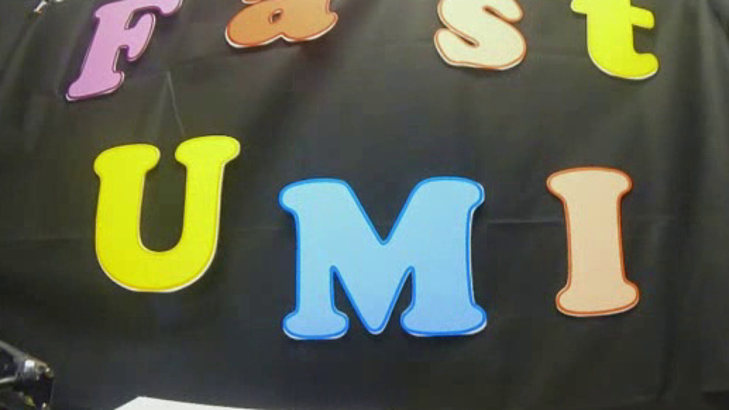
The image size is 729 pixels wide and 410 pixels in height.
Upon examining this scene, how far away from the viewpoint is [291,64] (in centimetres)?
84.4

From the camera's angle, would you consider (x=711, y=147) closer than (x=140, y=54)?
Yes

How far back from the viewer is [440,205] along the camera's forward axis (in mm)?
760

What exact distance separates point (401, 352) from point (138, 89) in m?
0.801

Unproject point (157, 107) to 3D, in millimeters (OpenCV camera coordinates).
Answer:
(-434, -235, 840)

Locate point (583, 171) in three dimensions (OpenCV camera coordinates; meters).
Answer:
(0.389, -0.079, 0.746)

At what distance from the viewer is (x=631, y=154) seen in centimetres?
74.6

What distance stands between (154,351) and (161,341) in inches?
1.14

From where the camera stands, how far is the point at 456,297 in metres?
0.724

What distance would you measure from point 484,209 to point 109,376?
81.6 cm

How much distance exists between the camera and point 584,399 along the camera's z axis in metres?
0.656

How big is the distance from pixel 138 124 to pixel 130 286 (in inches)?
14.03

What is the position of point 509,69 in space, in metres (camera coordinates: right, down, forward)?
(0.263, -0.305, 0.806)

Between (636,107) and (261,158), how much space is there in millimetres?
730

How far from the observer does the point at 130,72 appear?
0.858 meters

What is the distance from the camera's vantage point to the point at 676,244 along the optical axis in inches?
27.42

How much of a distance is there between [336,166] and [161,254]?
0.369 m

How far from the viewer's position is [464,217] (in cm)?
75.2

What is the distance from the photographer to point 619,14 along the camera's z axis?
81.9cm

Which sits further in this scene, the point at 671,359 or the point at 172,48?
the point at 172,48
